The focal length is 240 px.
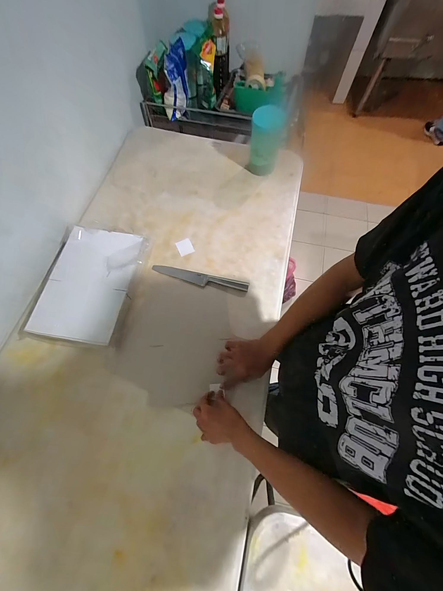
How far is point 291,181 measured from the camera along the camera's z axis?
885mm

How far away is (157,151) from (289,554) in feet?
4.068

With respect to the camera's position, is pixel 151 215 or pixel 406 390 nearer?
pixel 406 390

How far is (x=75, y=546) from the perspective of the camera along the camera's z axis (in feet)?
1.624

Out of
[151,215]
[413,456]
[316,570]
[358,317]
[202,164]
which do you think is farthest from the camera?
[202,164]

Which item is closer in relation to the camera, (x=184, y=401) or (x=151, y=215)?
(x=184, y=401)

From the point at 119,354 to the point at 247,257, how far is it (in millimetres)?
483

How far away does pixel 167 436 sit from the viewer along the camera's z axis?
1.920 ft

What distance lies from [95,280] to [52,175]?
14.41 inches

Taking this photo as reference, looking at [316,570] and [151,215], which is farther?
[151,215]

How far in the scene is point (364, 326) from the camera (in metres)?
0.305

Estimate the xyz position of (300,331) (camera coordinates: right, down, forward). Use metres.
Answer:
(0.182, 0.084, 0.544)

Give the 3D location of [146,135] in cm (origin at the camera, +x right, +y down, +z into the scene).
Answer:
(-30.0, -63.8, 94.3)

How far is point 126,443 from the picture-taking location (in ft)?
1.880

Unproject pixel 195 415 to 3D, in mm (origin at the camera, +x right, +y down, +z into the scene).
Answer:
(-64, 298, 587)

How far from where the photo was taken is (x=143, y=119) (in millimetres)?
1059

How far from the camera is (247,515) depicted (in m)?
0.520

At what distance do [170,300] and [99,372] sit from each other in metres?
0.272

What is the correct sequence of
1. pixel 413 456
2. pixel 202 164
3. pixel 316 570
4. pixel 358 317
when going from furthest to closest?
pixel 202 164, pixel 316 570, pixel 358 317, pixel 413 456

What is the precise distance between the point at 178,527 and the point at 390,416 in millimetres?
549

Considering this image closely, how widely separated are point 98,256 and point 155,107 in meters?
0.755

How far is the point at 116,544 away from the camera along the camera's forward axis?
1.652ft

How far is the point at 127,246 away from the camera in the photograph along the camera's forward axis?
0.745m
